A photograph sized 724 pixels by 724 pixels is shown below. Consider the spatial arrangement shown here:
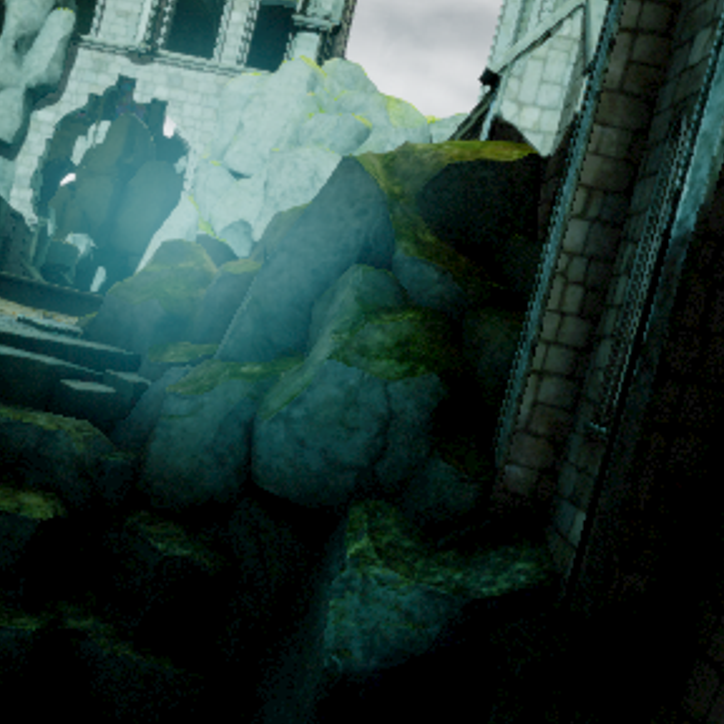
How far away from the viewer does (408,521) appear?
944cm

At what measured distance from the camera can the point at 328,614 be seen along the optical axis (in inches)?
326

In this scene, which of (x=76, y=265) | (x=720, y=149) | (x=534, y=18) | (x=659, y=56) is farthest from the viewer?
(x=76, y=265)

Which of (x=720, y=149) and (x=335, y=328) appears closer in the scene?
(x=720, y=149)

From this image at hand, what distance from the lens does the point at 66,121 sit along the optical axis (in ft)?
138

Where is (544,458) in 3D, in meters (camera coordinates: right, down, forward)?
(1.79, 0.99, 9.12)

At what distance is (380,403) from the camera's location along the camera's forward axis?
9.60 metres

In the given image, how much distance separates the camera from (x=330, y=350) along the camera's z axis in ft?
32.0

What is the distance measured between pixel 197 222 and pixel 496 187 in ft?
38.7

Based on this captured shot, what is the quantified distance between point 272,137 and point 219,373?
40.9 feet

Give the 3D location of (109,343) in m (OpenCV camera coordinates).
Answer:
(-4.44, -0.34, 13.44)

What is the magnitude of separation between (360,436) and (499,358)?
188 cm

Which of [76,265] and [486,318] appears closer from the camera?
[486,318]

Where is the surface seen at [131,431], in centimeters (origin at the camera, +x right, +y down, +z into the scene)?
(-338, 100, 1132)

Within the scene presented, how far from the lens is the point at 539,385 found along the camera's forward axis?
909 centimetres

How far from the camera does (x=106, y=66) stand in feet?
87.0

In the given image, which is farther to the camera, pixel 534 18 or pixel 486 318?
pixel 534 18

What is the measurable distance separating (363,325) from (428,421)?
1.40 metres

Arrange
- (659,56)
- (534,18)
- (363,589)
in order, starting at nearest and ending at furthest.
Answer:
(363,589), (659,56), (534,18)

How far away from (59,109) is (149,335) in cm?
1749

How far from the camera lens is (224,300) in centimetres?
1277

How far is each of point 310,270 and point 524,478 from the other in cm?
417

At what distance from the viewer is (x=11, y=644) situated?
28.2ft
